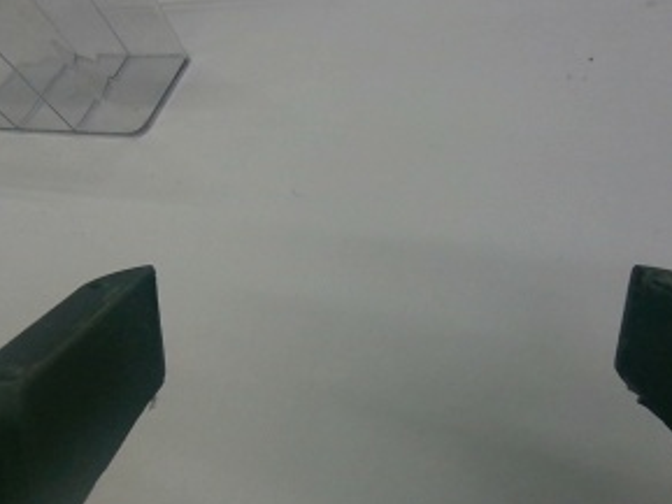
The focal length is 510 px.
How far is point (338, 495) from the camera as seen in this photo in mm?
137

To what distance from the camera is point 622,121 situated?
7.04 inches

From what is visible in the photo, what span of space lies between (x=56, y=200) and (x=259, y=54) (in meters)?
0.120

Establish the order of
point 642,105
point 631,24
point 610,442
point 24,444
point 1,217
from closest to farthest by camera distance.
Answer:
point 24,444
point 610,442
point 642,105
point 631,24
point 1,217

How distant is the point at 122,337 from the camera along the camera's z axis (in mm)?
80

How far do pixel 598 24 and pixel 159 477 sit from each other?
0.775ft

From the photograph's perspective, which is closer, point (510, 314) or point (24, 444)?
point (24, 444)

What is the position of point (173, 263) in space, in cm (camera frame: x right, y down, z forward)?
(-6.3, 0.5, 19.6)

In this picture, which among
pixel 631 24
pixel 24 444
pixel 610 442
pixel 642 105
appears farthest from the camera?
pixel 631 24

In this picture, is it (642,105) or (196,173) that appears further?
(196,173)

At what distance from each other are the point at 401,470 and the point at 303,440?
0.097 ft

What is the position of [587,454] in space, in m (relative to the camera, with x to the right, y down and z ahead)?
(0.064, 0.052, 0.128)

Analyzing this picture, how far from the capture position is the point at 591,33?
0.205m

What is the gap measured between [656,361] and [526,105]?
0.134 metres

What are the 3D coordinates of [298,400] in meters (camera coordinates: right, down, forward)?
(-0.011, 0.046, 0.154)

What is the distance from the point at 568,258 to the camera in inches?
6.17

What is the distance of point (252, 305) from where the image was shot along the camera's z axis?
0.580ft

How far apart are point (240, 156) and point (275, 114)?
2.6 cm

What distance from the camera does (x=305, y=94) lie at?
0.229 meters

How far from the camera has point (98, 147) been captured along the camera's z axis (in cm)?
24.8

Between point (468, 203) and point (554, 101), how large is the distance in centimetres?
5.7

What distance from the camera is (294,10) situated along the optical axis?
26.8cm

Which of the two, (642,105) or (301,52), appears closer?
(642,105)
